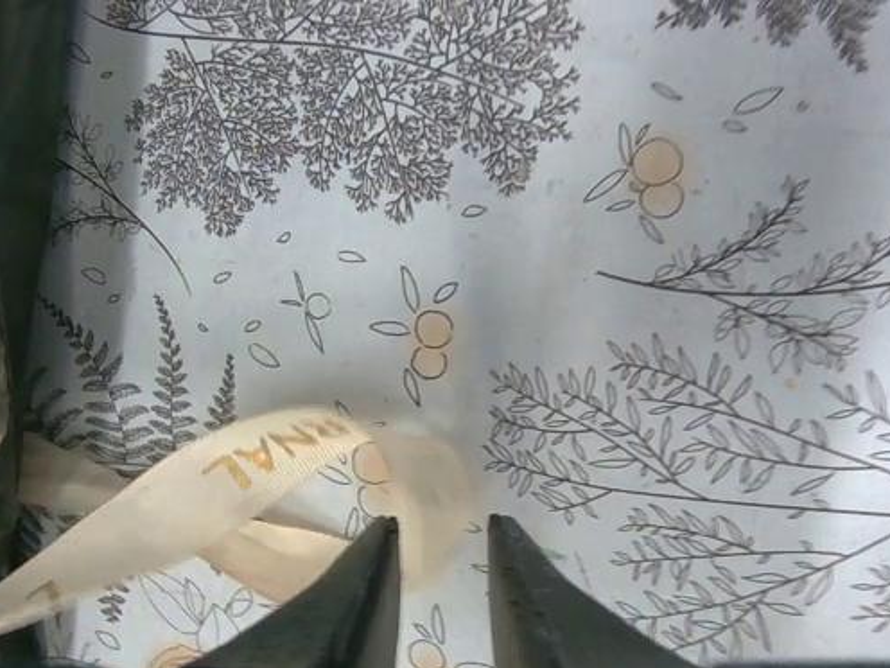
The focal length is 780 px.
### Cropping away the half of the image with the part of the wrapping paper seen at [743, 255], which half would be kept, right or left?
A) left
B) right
A

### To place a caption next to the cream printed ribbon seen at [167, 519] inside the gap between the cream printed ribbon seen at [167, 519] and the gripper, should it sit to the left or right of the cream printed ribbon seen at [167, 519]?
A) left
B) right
B

